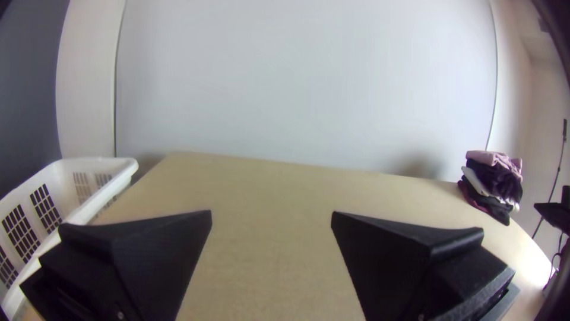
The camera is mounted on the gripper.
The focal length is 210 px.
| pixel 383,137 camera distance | 0.674 m. |
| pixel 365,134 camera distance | 0.670 m. |
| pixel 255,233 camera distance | 0.291 m. |
